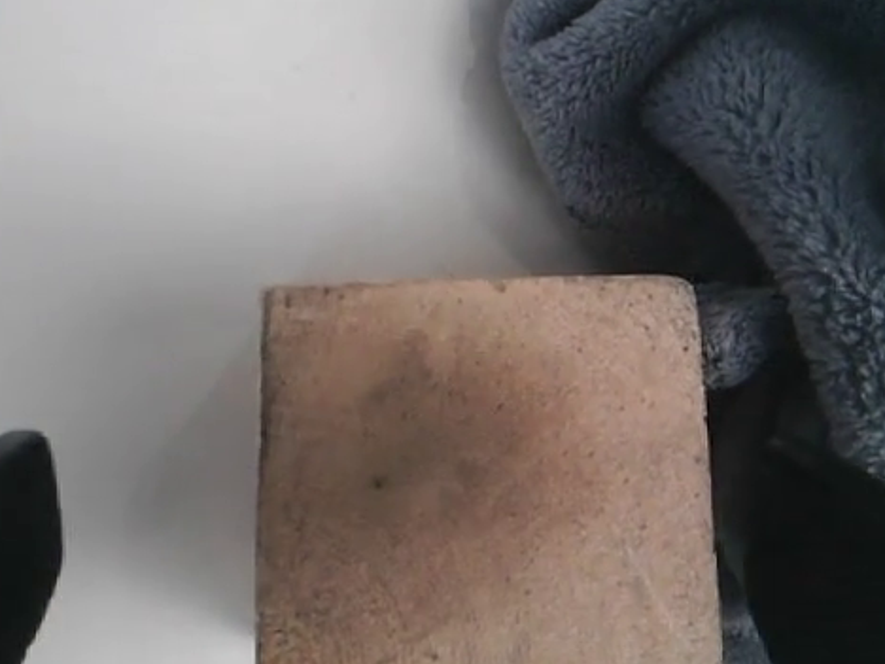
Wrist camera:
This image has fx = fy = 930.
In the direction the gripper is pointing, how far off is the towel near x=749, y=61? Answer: 106mm
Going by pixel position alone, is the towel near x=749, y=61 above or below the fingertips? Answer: Above
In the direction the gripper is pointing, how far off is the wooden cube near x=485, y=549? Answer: 29mm
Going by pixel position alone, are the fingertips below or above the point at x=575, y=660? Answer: Above
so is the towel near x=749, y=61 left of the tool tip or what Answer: No
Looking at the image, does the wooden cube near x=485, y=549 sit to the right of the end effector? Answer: Yes
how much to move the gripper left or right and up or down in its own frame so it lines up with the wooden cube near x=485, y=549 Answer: 14mm right, 21mm down
